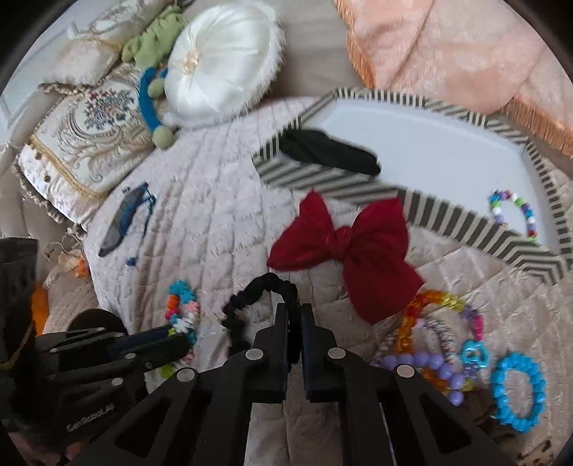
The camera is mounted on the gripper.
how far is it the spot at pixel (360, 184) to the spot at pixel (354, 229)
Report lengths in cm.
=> 4.1cm
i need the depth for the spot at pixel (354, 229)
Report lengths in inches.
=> 5.8in
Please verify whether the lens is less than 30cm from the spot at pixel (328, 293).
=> yes
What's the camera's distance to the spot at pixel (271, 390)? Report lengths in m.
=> 0.064m
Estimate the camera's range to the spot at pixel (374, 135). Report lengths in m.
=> 0.239m
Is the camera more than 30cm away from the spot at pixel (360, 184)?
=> no
